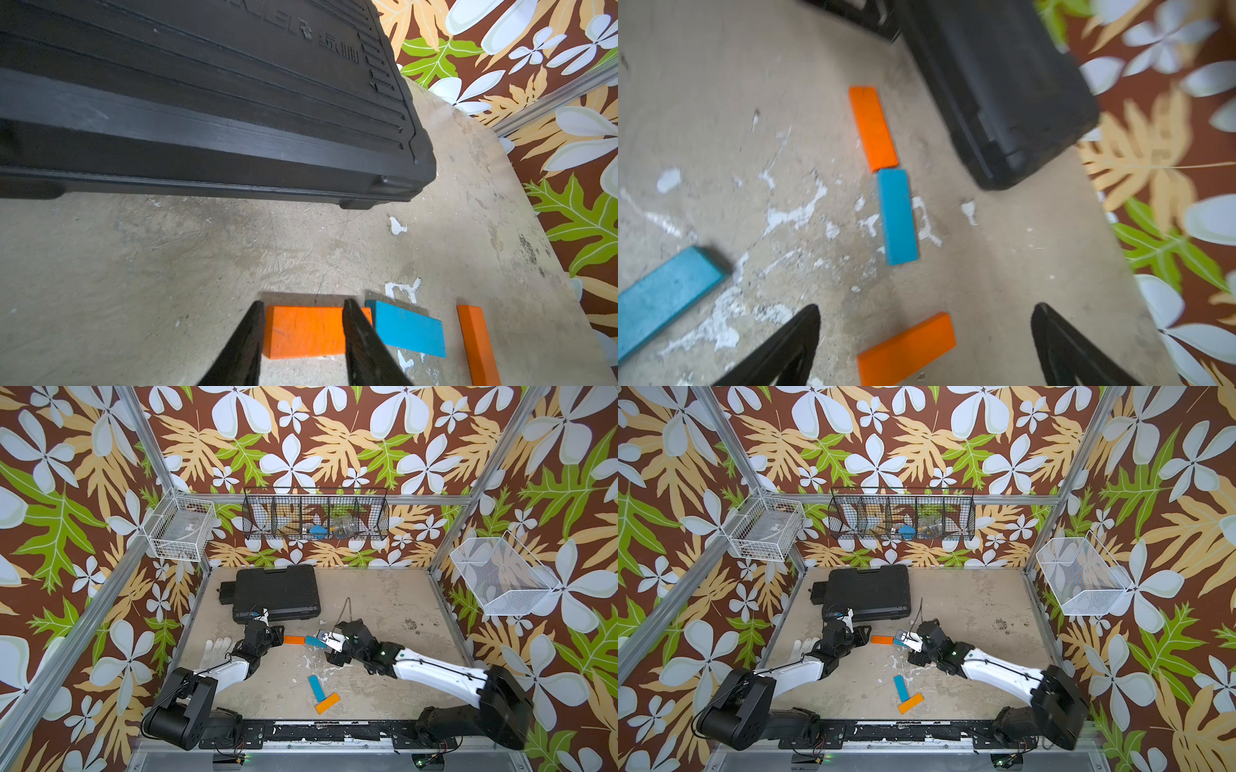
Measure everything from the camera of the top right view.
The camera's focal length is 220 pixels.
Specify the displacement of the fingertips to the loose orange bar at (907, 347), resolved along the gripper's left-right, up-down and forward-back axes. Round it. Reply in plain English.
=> 1 inch left, 4 inches down and 2 inches forward, relative to the hand.
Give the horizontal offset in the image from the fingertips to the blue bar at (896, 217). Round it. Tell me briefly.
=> 1 inch left.
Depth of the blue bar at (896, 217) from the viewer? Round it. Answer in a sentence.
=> The blue bar at (896, 217) sits about 8 inches away.
